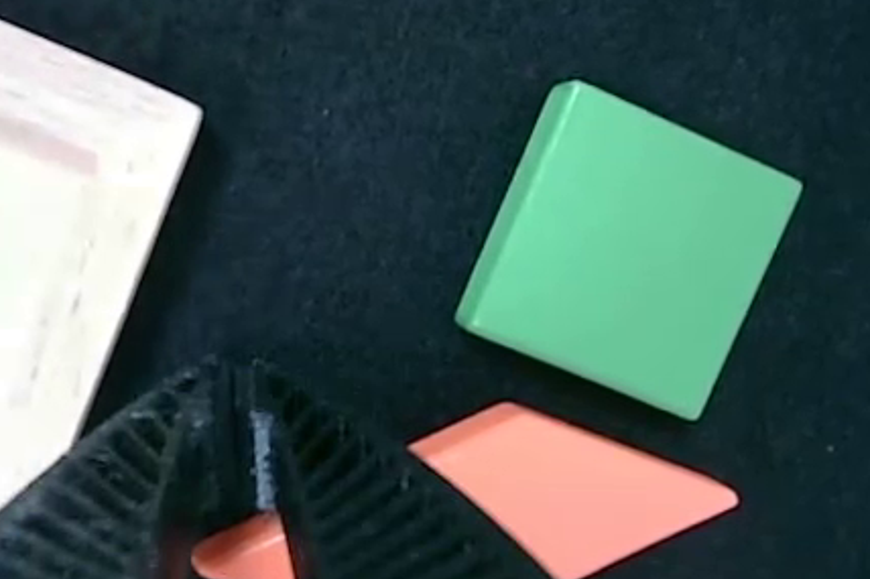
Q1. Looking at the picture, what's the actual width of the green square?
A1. About 37mm.

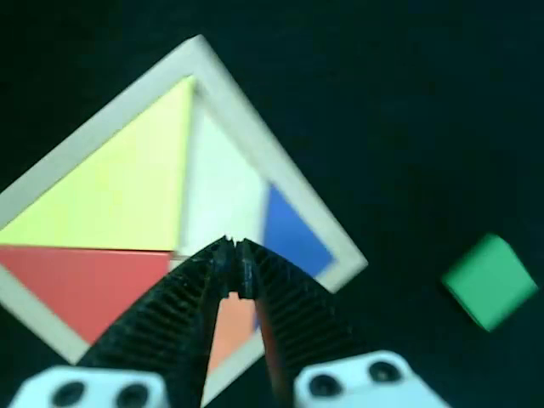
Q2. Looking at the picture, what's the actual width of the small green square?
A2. About 38mm.

